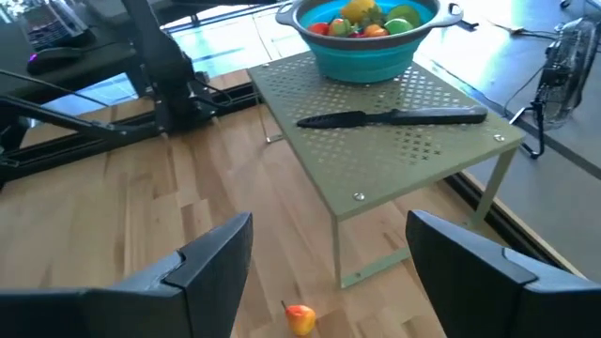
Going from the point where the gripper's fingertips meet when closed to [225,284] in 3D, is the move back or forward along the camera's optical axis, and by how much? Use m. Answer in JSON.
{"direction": "back", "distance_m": 0.031}

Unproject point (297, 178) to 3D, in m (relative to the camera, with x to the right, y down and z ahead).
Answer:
(-0.016, 0.017, 0.515)

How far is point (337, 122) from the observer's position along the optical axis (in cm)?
36.3

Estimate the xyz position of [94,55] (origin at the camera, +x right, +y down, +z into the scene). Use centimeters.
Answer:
(-55.6, -29.5, 78.8)

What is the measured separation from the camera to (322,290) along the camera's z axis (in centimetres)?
37.8

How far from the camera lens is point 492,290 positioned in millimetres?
65

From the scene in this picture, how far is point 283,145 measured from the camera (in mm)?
579

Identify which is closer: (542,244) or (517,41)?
(542,244)

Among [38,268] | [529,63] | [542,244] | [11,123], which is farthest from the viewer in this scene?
[529,63]

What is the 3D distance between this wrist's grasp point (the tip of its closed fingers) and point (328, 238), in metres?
0.331

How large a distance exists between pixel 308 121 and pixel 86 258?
382 millimetres

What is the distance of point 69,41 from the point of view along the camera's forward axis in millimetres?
820

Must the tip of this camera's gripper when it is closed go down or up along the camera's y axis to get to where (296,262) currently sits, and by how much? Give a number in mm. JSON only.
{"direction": "down", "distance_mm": 108}

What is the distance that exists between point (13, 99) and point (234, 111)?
1.225 feet

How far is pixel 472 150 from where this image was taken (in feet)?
1.033

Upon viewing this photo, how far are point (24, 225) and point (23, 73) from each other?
46.4cm

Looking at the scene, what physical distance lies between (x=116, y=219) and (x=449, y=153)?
1.631 ft

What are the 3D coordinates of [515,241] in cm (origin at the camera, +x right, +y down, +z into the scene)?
(27.0, 9.5, 38.9)

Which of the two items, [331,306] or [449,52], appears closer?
[331,306]

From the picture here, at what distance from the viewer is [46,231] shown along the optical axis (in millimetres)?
485

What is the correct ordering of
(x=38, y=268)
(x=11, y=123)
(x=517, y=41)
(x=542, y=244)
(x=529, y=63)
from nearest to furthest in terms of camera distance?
(x=542, y=244) → (x=38, y=268) → (x=11, y=123) → (x=529, y=63) → (x=517, y=41)

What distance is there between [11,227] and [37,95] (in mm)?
362

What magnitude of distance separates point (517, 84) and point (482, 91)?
0.261 metres

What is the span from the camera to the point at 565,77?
4.768ft

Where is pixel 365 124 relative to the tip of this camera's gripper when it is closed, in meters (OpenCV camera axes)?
(0.060, -0.071, 0.253)

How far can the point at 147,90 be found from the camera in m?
0.739
